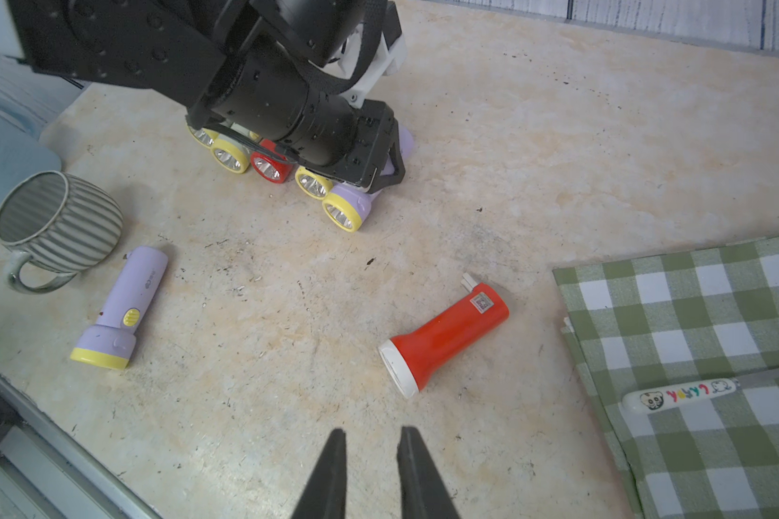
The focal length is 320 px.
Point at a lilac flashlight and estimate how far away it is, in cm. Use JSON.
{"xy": [349, 198], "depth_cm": 32.4}
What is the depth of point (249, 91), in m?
0.184
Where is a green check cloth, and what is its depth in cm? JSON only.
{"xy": [713, 344], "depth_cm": 25.1}
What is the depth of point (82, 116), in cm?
50.0
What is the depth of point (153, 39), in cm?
14.4
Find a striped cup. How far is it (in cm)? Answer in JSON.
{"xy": [55, 217], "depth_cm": 32.1}
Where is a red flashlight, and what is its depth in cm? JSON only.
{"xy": [447, 340], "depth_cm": 26.4}
